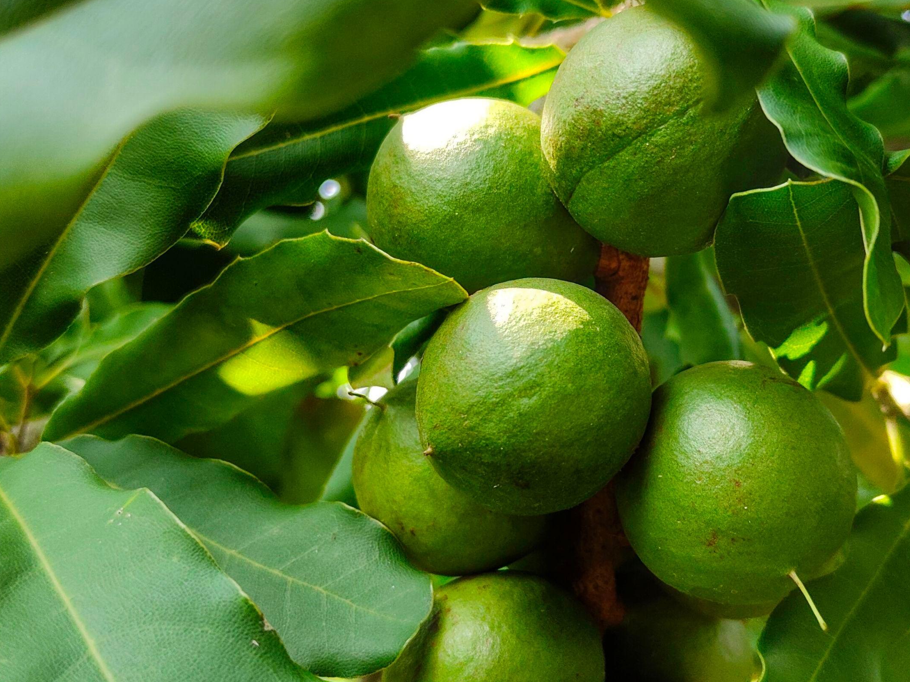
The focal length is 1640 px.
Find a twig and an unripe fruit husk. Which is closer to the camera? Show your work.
Twig: pixel (601, 505), depth ≈ 24.6 cm
Unripe fruit husk: pixel (651, 136), depth ≈ 21.2 cm
Compare the depths: 21.2 < 24.6
Closer to the camera: unripe fruit husk
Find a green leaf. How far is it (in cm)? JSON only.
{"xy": [254, 335], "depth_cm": 24.3}
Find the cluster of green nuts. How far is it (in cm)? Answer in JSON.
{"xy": [567, 442], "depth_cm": 21.0}
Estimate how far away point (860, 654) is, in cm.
23.5
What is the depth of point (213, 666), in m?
0.20
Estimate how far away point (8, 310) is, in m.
0.24
